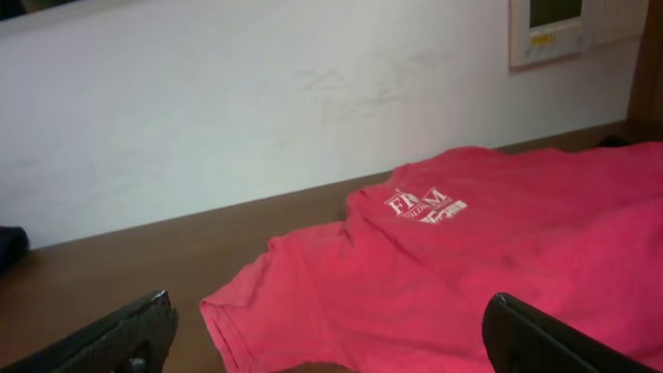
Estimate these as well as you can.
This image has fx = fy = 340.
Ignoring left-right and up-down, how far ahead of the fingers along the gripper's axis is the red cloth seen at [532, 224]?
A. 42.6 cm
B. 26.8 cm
B. 26.8 cm
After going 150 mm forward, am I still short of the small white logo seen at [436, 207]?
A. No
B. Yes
B. Yes
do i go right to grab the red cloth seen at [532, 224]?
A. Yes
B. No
A. Yes
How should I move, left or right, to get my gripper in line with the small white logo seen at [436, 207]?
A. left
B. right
B. right
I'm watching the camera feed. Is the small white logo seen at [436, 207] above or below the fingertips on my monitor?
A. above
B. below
A. above
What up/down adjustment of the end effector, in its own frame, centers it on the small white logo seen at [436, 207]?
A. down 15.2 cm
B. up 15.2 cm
A. down 15.2 cm
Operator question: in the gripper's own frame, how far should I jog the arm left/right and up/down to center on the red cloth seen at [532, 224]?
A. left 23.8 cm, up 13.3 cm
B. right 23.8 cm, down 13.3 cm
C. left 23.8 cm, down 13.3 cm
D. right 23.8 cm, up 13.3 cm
B. right 23.8 cm, down 13.3 cm
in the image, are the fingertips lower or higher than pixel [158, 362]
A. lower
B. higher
B. higher
